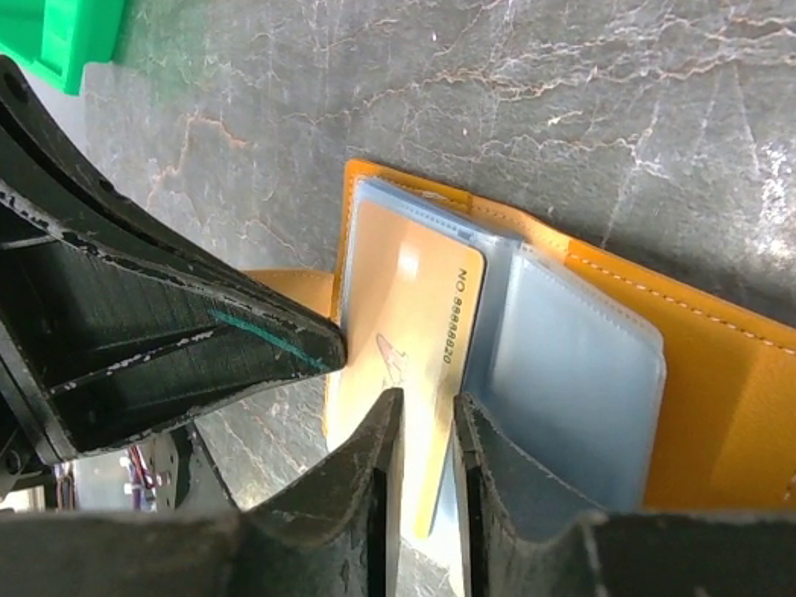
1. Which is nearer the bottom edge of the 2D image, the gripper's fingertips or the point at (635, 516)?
The point at (635, 516)
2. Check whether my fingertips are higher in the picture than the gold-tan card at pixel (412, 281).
No
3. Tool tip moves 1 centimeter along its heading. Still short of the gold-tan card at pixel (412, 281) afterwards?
Yes
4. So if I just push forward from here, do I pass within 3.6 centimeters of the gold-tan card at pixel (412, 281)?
Yes
